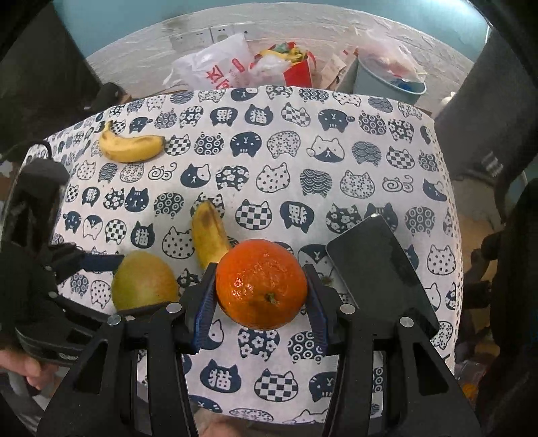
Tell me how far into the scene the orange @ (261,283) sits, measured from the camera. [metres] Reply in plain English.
The camera sees the orange @ (261,283) at a depth of 0.085 metres.
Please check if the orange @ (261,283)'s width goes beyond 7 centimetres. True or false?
false
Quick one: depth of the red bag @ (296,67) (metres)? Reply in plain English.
From the lens, the red bag @ (296,67) is about 0.471 metres away.
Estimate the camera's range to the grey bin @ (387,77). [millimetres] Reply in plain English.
The depth of the grey bin @ (387,77) is 404 millimetres.
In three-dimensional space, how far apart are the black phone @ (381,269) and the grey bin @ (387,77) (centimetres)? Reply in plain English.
The actual distance between the black phone @ (381,269) and the grey bin @ (387,77) is close to 55.4 centimetres.
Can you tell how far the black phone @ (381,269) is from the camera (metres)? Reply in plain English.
Looking through the camera, the black phone @ (381,269) is about 0.179 metres away.
